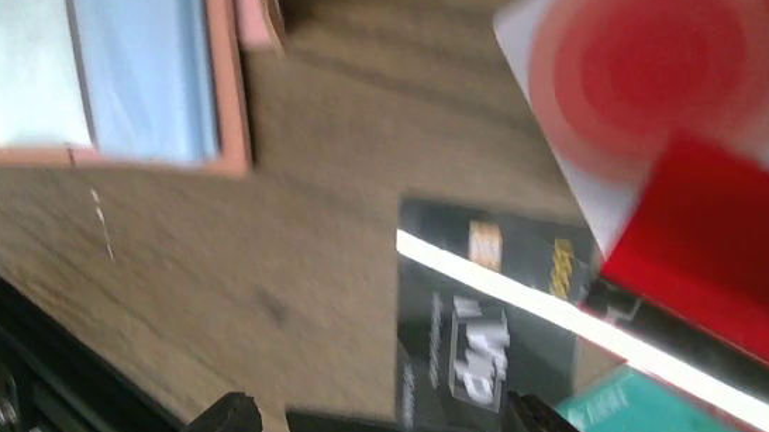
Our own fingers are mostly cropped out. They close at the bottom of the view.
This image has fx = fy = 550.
> What vertical correction in the tool frame aligns the tool tip with the card @ (671, 31)? Tell me briefly.
I'd say 61 mm up.
> How far ahead of your fingertips is the card @ (671, 31), counting only the way the gripper faces? Tell me briefly.
Approximately 46 mm.
> Need the left-right offset of the card @ (671, 31) wrt the fingertips. Tell me briefly.
Looks like 59 mm right.
